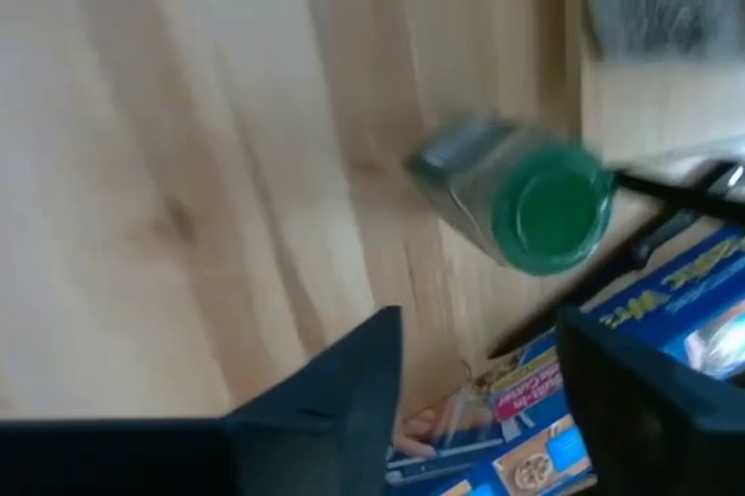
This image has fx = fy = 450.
Query: Is the gripper positioned right of where the green lid is? (yes/no)
Result: No.
Query: If the goal is alignment with the green-lidded jar, is the correct sideways move for the gripper right or left?
Result: Right.
Query: The gripper should steer clear of the green-lidded jar. Does that mean moving down or up in the image?
Result: Down.
